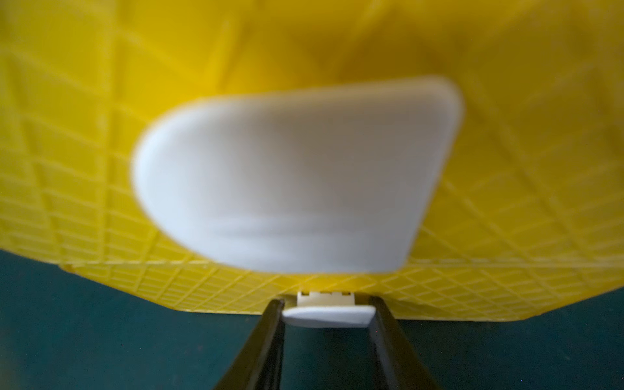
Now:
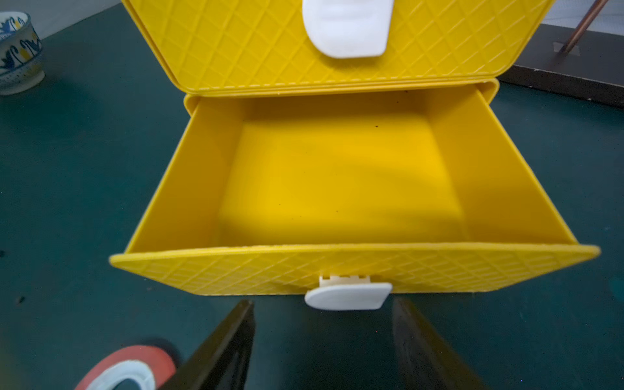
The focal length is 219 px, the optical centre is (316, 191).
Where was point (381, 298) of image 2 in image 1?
moved
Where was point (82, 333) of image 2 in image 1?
out of view
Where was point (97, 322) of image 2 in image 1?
out of view
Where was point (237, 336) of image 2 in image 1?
on the gripper
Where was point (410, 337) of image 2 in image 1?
on the gripper
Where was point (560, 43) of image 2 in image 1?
out of view
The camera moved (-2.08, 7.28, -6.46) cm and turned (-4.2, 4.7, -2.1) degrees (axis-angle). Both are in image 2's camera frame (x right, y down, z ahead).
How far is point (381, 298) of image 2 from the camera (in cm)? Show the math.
Same point in image 1: it moved, so can't triangulate
Estimated depth ≈ 10.9 cm
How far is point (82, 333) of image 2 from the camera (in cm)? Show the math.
Same point in image 1: out of view, so can't triangulate
Estimated depth ≈ 13.1 cm
